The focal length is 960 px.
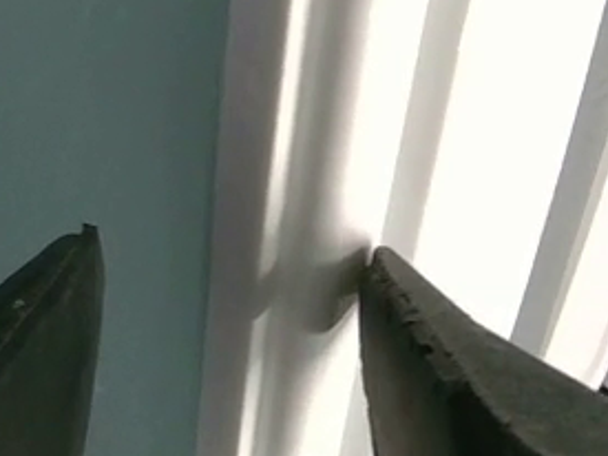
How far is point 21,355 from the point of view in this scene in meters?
0.096

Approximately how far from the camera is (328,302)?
142mm

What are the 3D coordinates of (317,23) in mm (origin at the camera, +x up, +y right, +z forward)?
(25, 2, 115)

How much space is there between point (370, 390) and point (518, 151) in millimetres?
59

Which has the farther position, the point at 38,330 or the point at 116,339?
the point at 116,339

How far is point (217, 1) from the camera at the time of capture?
12.2 cm

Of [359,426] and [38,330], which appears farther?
[359,426]

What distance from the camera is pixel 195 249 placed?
0.476 ft

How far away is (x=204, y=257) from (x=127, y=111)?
0.028 meters

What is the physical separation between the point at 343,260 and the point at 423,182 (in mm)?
19

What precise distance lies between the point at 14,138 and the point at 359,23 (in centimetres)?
10.4

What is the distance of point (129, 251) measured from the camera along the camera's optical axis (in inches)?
6.49

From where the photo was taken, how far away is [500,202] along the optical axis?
6.96 inches

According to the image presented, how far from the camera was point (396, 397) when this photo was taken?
0.113 meters

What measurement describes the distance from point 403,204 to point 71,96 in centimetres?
6.2

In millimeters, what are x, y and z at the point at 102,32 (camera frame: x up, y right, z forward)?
(31, -32, 150)

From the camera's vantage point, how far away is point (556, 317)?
9.44 inches

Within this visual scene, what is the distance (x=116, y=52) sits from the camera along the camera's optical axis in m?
0.148

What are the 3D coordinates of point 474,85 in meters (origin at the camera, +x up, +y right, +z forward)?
(0.022, 0.026, 0.146)

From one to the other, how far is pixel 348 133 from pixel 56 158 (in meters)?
0.077
